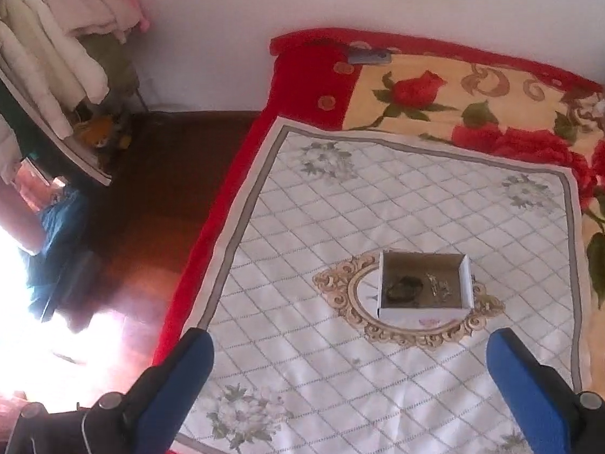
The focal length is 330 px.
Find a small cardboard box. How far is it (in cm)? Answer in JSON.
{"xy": [443, 298], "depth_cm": 65.8}
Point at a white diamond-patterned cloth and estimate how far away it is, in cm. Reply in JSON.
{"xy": [305, 408], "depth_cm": 55.6}
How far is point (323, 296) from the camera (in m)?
0.676
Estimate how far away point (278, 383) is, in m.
0.580
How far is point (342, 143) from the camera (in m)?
0.877
